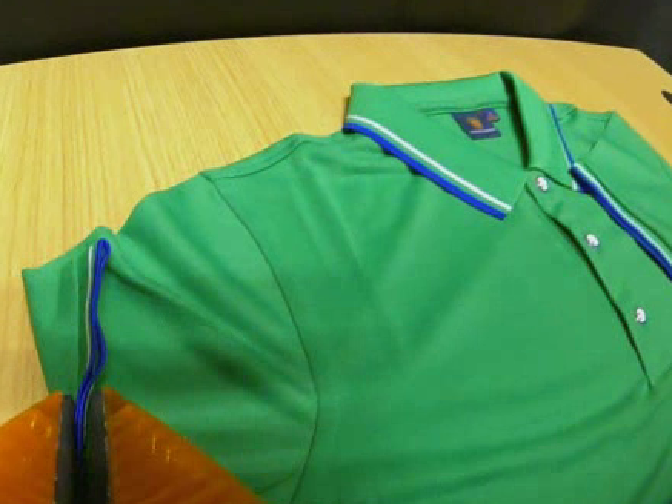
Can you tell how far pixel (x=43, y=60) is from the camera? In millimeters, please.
265
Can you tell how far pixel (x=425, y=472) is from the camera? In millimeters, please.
136
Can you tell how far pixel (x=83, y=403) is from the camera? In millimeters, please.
121
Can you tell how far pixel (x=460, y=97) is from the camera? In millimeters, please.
303
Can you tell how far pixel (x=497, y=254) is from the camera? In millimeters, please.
210
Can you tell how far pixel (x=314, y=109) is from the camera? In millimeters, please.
271
